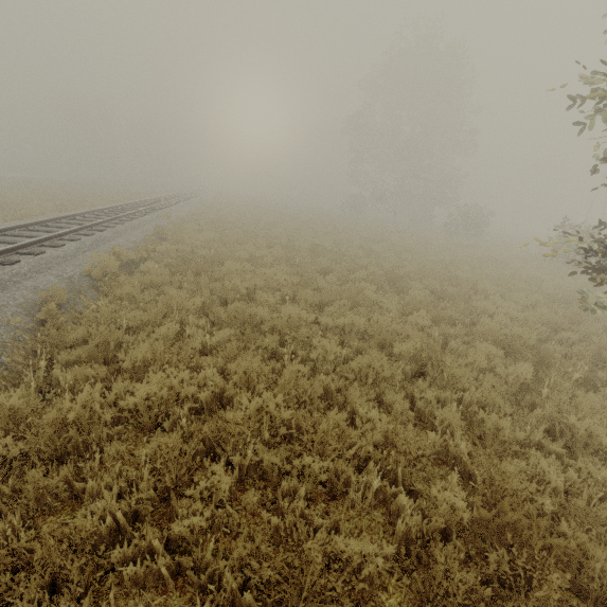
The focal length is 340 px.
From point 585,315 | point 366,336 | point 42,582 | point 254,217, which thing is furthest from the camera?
point 254,217

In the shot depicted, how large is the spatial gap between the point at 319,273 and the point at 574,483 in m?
9.16

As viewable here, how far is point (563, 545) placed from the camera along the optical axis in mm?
2641

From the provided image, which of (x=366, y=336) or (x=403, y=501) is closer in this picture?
(x=403, y=501)

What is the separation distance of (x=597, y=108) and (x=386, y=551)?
797cm

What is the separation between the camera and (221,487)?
10.2 ft

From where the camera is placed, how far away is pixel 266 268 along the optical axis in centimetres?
1060

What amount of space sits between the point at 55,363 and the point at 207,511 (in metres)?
3.87

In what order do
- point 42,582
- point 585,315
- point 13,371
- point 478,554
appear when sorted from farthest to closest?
point 585,315, point 13,371, point 478,554, point 42,582

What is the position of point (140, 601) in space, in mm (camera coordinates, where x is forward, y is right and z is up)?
(2386, -1185, -2166)

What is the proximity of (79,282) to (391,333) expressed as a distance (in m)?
7.15

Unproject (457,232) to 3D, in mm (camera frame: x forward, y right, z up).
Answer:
(29856, 13461, 6169)

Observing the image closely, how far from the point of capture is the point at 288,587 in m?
2.48

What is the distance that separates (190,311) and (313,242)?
11385 mm

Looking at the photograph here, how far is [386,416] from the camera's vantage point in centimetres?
404

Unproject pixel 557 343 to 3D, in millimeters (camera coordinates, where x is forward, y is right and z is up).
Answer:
(8183, 6193, -989)

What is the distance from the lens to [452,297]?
1038 cm

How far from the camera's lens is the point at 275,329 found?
265 inches

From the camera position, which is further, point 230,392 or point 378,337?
point 378,337

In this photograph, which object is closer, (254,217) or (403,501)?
(403,501)
